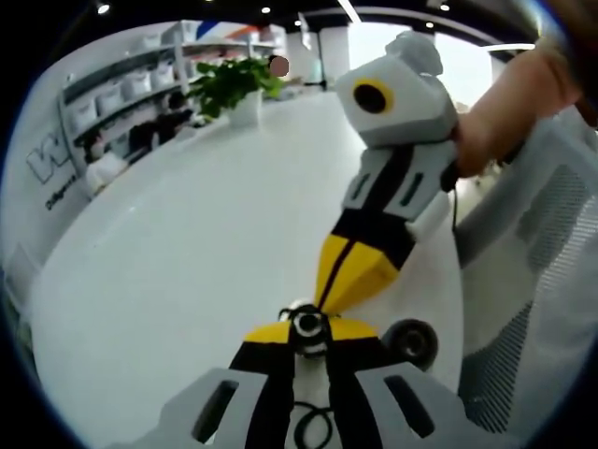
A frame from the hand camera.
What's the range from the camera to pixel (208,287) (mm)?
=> 170
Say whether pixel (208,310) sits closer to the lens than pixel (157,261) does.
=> yes
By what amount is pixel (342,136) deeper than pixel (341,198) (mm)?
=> 185
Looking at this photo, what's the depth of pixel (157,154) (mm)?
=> 669
